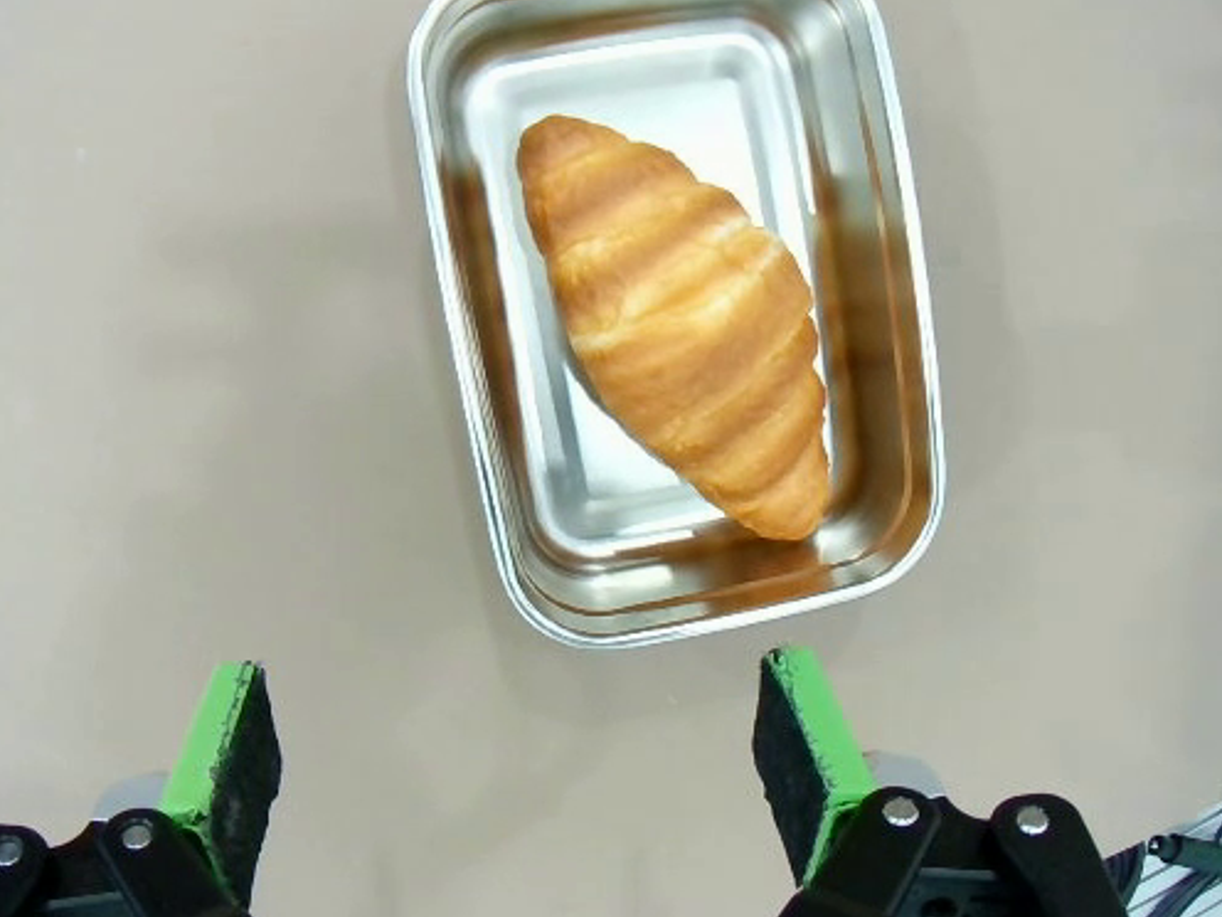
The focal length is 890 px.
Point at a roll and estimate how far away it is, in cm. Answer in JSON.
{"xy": [678, 321], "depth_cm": 24.9}
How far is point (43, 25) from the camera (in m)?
0.253
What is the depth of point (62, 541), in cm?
28.9
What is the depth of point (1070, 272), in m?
0.288
